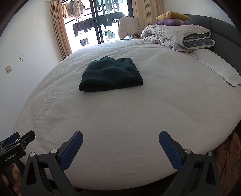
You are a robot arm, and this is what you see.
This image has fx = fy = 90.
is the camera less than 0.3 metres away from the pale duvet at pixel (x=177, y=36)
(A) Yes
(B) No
(B) No
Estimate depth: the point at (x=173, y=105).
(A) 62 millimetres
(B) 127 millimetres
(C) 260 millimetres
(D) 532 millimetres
(C) 260 millimetres
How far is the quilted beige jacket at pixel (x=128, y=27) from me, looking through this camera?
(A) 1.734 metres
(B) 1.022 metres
(A) 1.734 metres
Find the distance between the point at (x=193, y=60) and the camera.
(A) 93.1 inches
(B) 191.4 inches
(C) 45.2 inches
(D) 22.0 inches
(D) 22.0 inches
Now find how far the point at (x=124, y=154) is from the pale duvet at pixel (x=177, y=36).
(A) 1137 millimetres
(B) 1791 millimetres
(A) 1137 millimetres
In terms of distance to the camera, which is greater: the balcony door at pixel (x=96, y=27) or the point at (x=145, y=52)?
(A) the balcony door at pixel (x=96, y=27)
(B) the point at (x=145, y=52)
(A) the balcony door at pixel (x=96, y=27)
